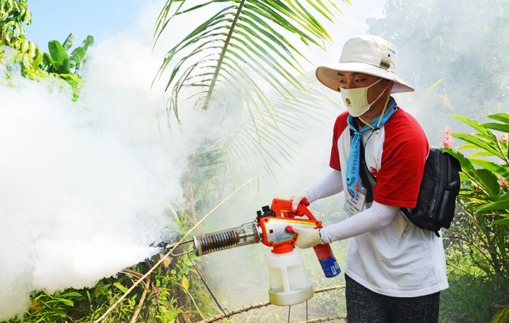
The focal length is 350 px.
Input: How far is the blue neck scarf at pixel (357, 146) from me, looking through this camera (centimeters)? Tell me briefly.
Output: About 129cm from the camera.
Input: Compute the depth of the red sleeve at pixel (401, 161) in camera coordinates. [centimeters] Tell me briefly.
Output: 113cm from the camera.
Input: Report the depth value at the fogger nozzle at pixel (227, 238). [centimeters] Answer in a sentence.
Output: Its depth is about 125cm.
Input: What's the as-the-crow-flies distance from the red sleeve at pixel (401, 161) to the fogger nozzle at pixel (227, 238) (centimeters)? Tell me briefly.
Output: ~64cm
